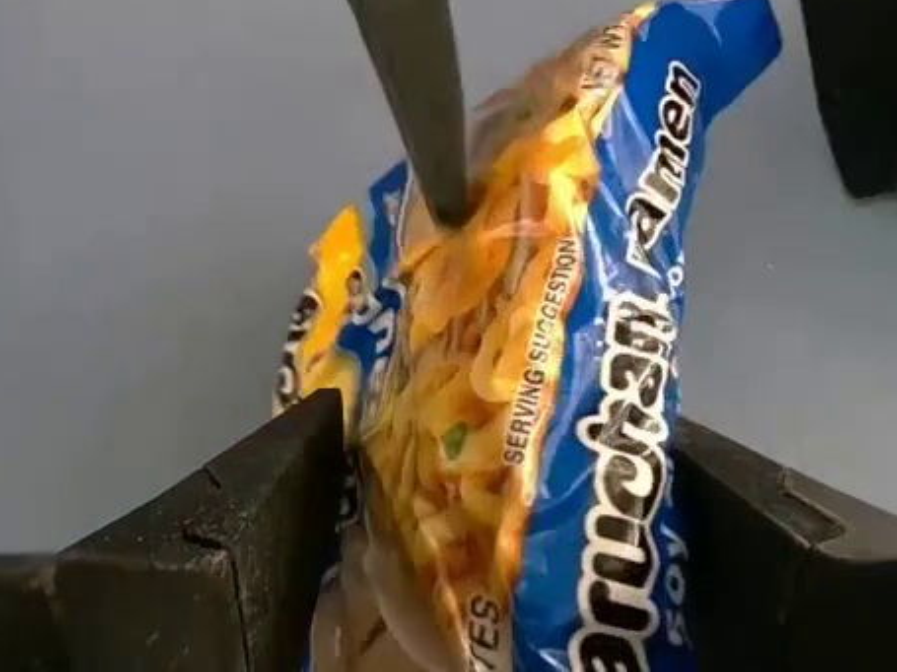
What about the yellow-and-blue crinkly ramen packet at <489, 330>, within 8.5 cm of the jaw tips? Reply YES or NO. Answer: YES
